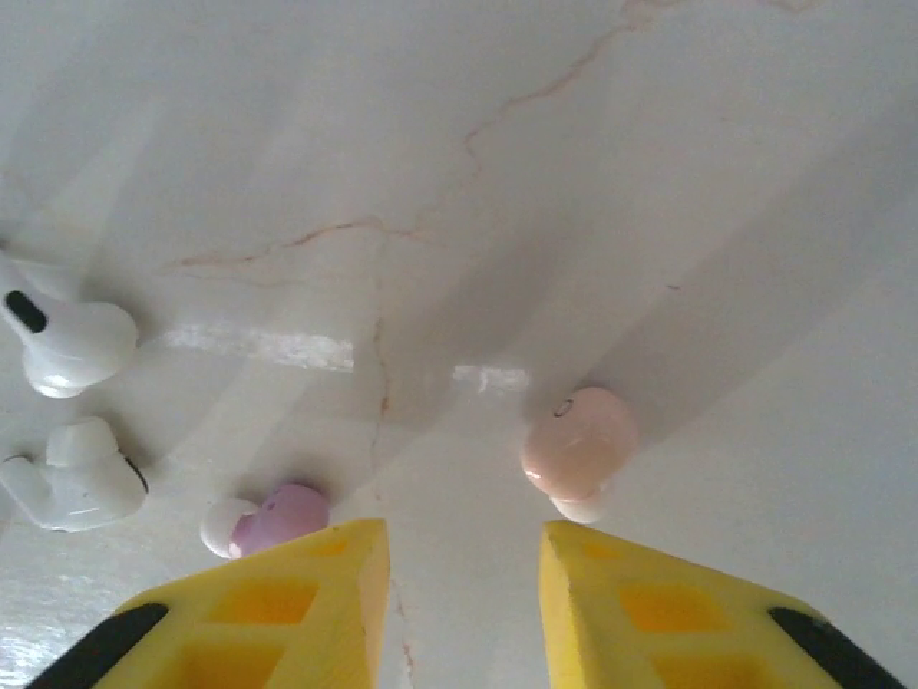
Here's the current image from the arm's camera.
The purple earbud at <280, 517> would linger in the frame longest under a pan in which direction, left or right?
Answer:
left
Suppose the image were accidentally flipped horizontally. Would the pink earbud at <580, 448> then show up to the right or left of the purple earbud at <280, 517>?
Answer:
left
